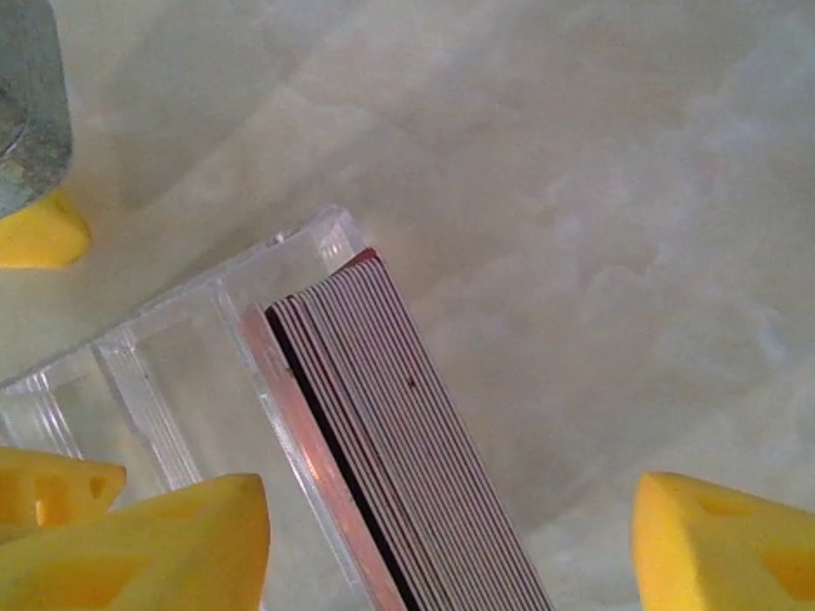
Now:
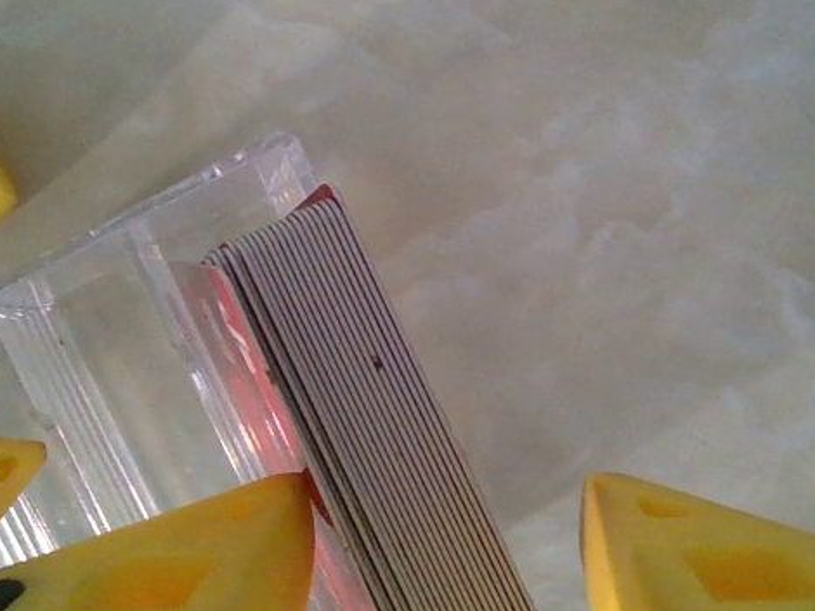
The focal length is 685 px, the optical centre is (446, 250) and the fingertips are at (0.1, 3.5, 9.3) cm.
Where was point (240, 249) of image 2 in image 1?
[302, 299]
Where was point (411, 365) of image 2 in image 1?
[442, 393]
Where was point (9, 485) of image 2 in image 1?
[100, 501]
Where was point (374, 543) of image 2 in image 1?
[420, 547]
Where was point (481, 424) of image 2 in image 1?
[502, 445]
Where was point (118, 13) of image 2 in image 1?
[190, 100]
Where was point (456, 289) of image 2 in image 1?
[476, 325]
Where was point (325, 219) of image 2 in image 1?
[370, 275]
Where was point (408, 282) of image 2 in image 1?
[435, 320]
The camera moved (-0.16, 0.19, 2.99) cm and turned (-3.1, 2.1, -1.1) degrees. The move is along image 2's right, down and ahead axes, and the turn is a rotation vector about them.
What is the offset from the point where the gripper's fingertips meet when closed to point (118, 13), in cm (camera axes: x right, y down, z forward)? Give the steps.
Match in image 1: (190, 100)
Lens distortion: small
Without the rotation = (190, 100) rotated by (3.1, -2.1, 1.1) degrees = (161, 53)
Parallax in x = 161 - 118 = 43 px
Pixels from centre = 161 - 446 = -285 px
Depth = (focal length * move right - pixels from centre * move ahead) / parallax = (685 * (-0.16) - (-285) * 2.99) / 43 = (-109.6 - (-852.15)) / 43 = 742.55 / 43 = 17.3 cm
Right of the camera ≈ -8.4 cm
Down from the camera ≈ -6.1 cm
From the fingertips = (right, down, depth) - fingertips = (-8.4, -6.1, 17.3) - (0.1, 3.5, 9.3) = (-8.5, -9.6, 8.0) cm
Between the fingers? no
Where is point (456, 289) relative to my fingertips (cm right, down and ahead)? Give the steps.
Match in image 1: (476, 325)
Lens distortion: small
Without the rotation = (476, 325) rotated by (3.1, -2.1, 1.1) degrees = (450, 288)
Parallax in x = 450 - 456 = -6 px, too small to triangulate
Depth by eye ≈ 17.0 cm
Right of the camera = (x - centre x) * depth / focal length = (456 - 446) * 17.0 / 685 = 0.2 cm
Down from the camera = (y - centre y) * depth / focal length = (289 - 250) * 17.0 / 685 = 1.0 cm
From the fingertips = (right, down, depth) - fingertips = (0.2, 1.0, 17.0) - (0.1, 3.5, 9.3) = (0.1, -2.5, 7.7) cm
Between the fingers? no
